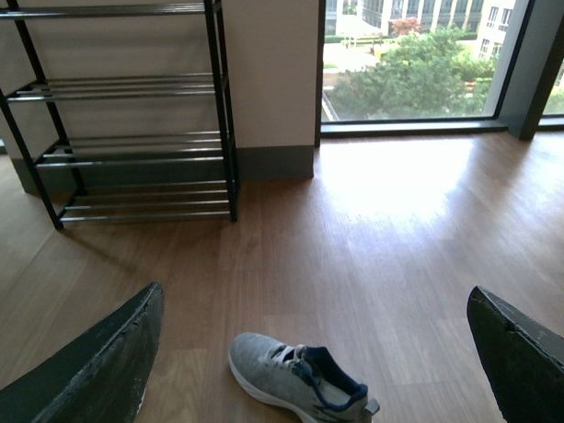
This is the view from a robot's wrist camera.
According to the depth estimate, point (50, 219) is 104.7cm from the camera.
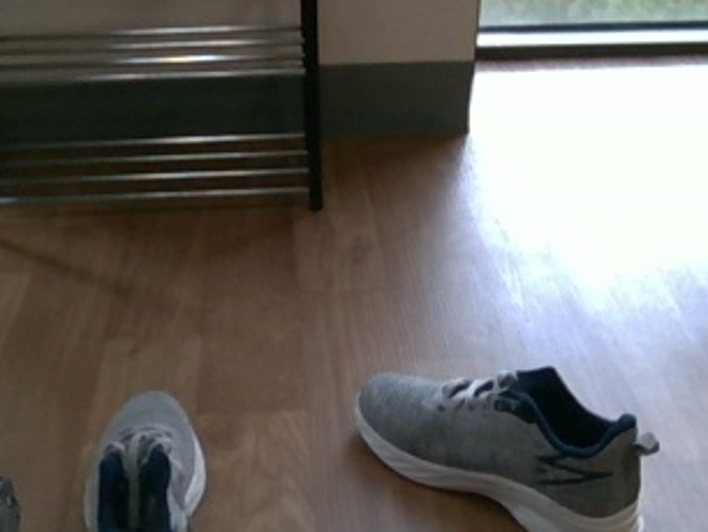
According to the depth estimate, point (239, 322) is 101.5cm from the camera.
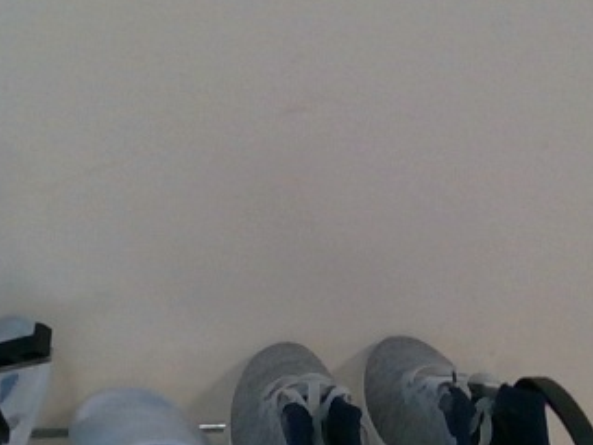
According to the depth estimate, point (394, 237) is 57.5cm from the camera.
